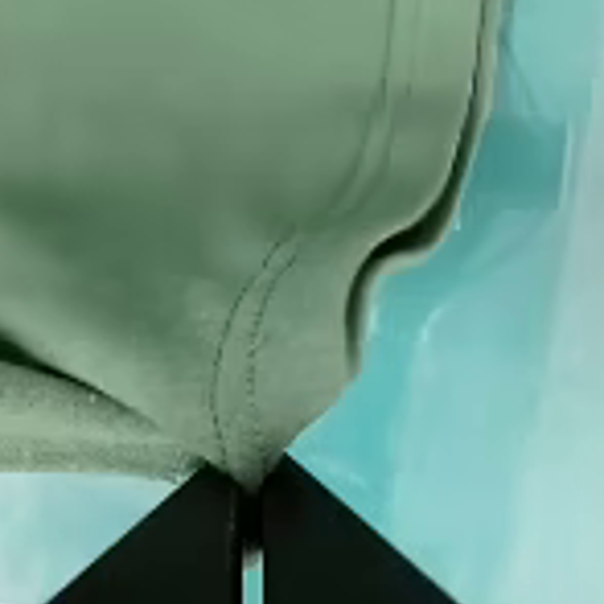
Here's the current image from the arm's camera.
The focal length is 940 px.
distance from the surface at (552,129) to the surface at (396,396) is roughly 3.5 inches
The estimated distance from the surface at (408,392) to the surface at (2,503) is 5.6 inches.
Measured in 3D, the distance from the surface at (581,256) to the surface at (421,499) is 3.6 inches.
